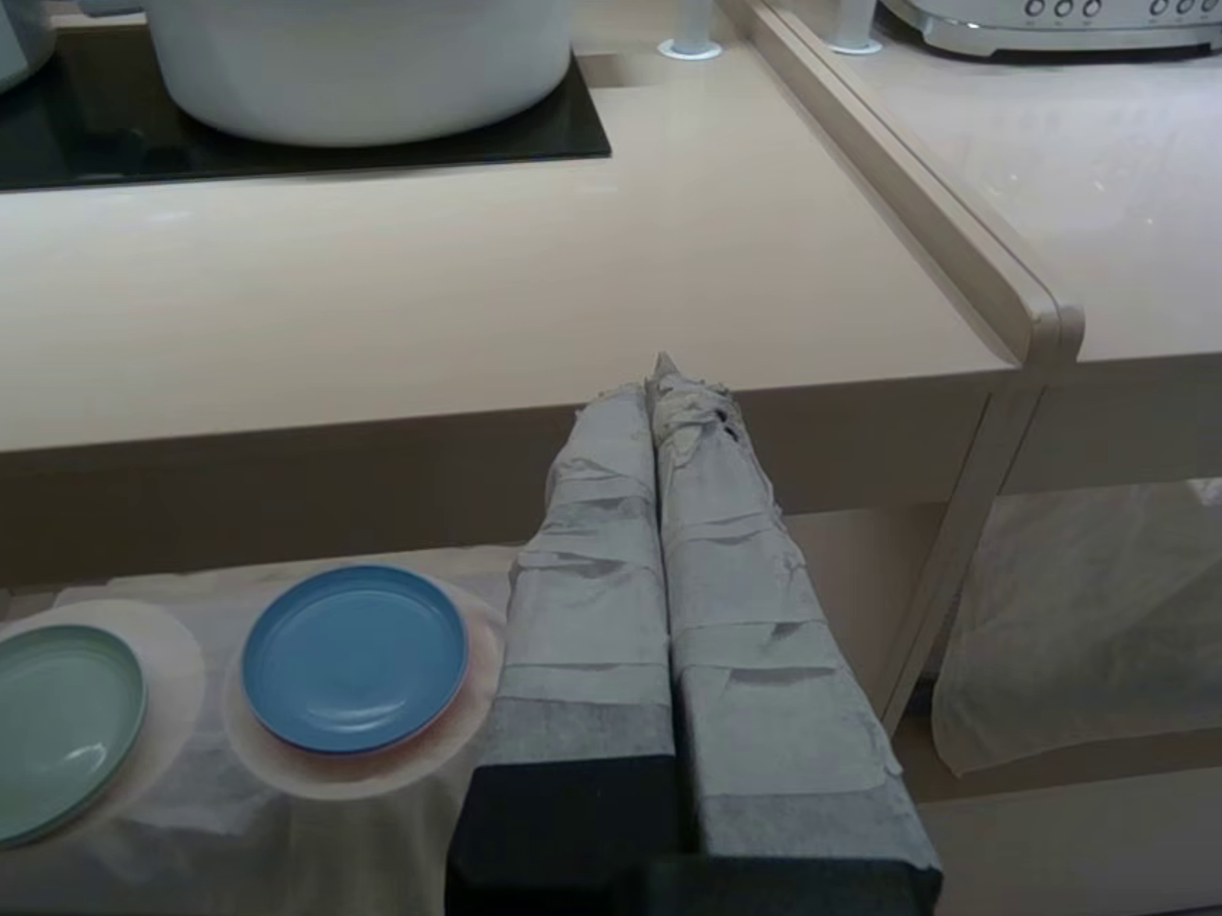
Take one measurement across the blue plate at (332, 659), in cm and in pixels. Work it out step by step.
Physical size ≈ 19.1 cm
Edges: (242, 659), (466, 659)
Size in the image = 466 - 242 = 224 px
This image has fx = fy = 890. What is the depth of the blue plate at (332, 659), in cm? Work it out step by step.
Depth = focal length * physical size / size in the image = 890 * 19.1 / 224 = 75.9 cm
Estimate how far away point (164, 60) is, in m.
0.61
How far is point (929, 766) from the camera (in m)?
0.79
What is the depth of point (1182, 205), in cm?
56.2
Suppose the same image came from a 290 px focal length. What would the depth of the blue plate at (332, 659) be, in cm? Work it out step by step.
Depth = focal length * physical size / size in the image = 290 * 19.1 / 224 = 24.7 cm
